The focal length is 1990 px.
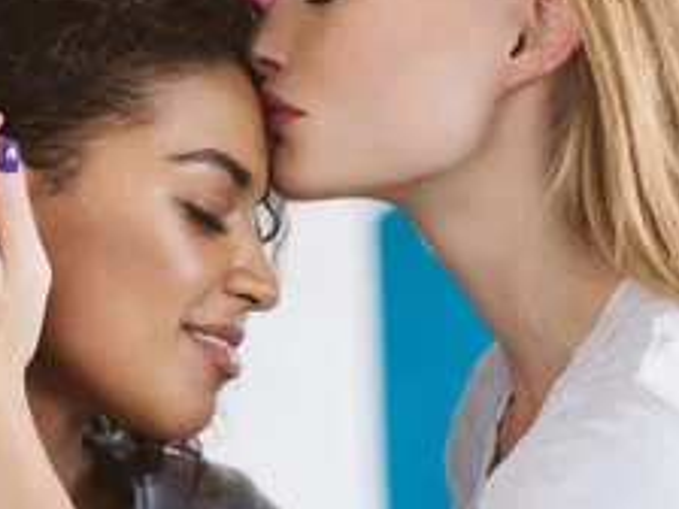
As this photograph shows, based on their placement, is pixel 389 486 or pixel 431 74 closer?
pixel 431 74

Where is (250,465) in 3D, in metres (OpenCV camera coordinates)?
(-0.11, 0.26, 2.48)

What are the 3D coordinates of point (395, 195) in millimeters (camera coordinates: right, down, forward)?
(36, -38, 1282)

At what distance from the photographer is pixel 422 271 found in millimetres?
2507

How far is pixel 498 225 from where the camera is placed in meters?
1.27

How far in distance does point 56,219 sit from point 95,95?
3.1 inches

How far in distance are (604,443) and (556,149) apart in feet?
0.90

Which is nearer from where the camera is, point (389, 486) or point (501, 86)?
point (501, 86)

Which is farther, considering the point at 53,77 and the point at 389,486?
the point at 389,486

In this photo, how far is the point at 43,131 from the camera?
3.86 feet

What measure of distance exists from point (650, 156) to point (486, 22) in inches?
5.3

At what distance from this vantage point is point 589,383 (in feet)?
3.62

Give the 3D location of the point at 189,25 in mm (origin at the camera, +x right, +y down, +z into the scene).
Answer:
(-95, -144, 1254)

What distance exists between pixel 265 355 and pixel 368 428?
0.16 metres

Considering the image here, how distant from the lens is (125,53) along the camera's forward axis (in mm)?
1211

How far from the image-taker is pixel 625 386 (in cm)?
107

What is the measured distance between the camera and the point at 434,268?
2.51 m

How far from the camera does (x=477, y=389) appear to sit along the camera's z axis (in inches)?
58.7

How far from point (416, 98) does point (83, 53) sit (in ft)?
0.67

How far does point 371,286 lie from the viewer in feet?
8.18

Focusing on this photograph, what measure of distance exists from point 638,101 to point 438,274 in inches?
52.4
